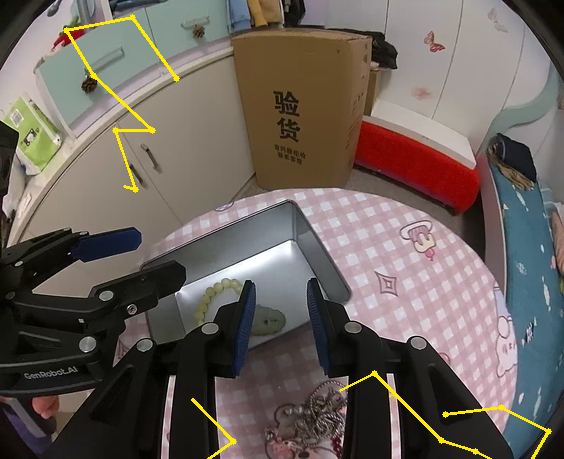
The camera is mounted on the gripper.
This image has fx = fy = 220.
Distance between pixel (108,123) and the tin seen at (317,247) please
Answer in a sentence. The actual distance between pixel (108,123) and the tin seen at (317,247) is close to 61.2cm.
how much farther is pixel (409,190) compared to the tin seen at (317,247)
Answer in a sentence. With the tin seen at (317,247) set to zero depth, pixel (409,190) sits at 98.2cm.
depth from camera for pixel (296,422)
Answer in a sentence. From where the picture was taken, pixel (296,422) is about 14.0cm away.
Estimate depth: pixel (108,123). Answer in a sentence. The distance between the lens and pixel (108,123) is 38.8cm.
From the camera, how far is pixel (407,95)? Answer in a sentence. The distance from the camera to pixel (407,95) is 93.9cm.
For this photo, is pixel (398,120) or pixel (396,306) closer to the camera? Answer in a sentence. Comparing pixel (398,120) with pixel (396,306), the nearer to the camera is pixel (396,306).
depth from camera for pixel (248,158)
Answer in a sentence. In this image, the depth of pixel (248,158) is roughly 106.4cm.
